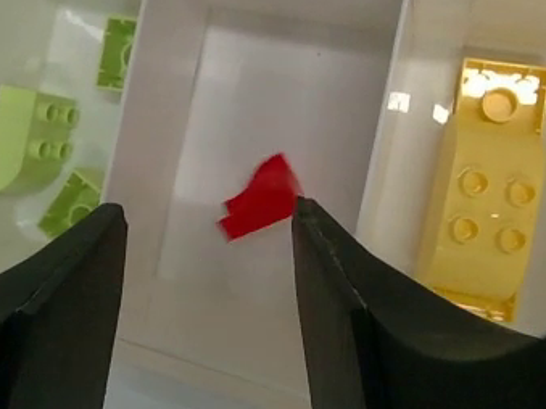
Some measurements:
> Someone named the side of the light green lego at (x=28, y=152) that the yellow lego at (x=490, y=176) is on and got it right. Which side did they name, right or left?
Right
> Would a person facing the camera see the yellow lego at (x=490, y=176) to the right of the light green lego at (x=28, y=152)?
No
